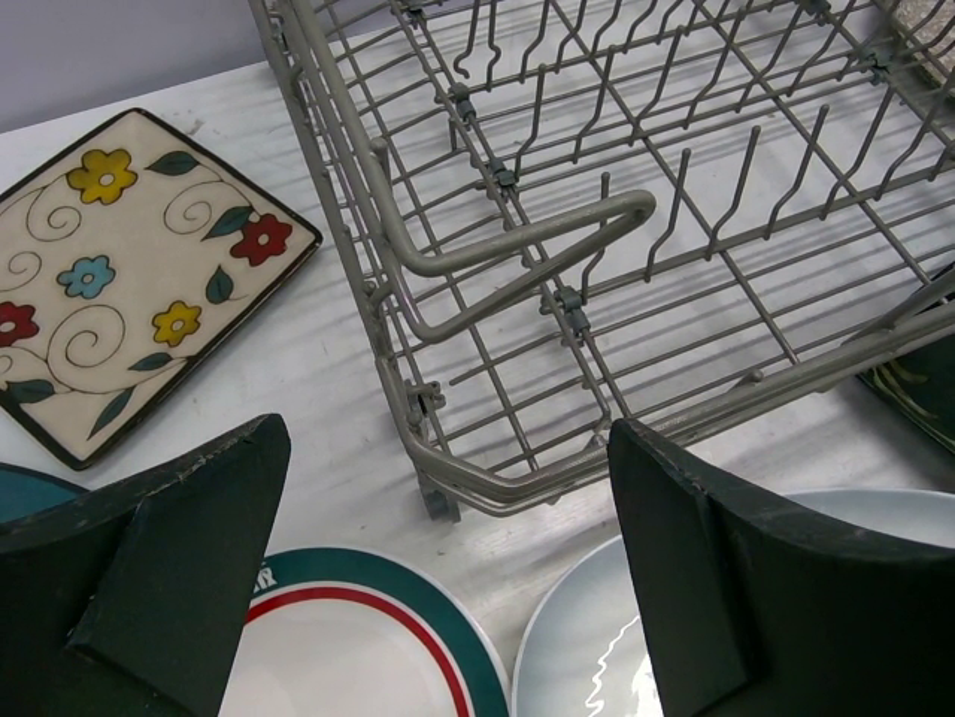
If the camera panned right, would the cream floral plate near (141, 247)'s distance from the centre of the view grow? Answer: yes
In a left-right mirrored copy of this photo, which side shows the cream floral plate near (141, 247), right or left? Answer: right
